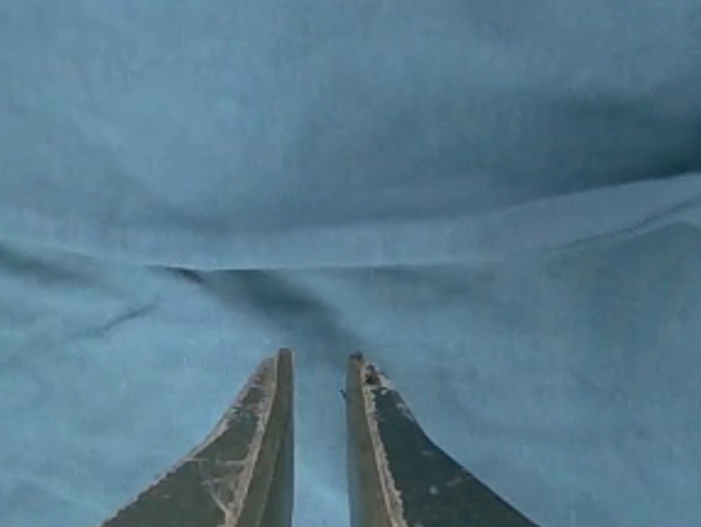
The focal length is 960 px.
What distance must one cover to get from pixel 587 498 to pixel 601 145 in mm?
83

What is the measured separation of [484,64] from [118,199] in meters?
0.10

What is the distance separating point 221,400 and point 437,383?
58mm

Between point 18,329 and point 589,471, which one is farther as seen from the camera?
point 18,329

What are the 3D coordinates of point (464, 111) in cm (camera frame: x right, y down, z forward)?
(2.7, -3.6, 22.5)

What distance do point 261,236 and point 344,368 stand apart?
39mm

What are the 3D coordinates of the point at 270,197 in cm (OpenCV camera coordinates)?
(-2.0, -1.7, 24.0)

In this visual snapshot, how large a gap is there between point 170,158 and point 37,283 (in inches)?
2.10

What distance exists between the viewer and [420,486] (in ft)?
0.31

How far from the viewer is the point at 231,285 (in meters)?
0.25

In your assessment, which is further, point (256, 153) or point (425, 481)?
point (256, 153)

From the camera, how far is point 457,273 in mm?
231

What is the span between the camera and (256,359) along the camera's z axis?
24.8cm

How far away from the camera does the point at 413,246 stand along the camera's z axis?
0.763 ft

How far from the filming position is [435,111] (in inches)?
8.92

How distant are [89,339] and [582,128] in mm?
140

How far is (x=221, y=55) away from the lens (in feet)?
0.78

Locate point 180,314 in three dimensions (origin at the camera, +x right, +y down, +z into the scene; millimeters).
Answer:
(-45, 13, 251)

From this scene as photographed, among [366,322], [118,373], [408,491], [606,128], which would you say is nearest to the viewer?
[408,491]

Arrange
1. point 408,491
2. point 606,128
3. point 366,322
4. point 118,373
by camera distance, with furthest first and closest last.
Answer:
point 118,373 > point 366,322 > point 606,128 > point 408,491

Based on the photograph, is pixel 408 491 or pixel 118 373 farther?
pixel 118 373

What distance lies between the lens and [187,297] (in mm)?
250

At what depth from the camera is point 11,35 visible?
0.25m
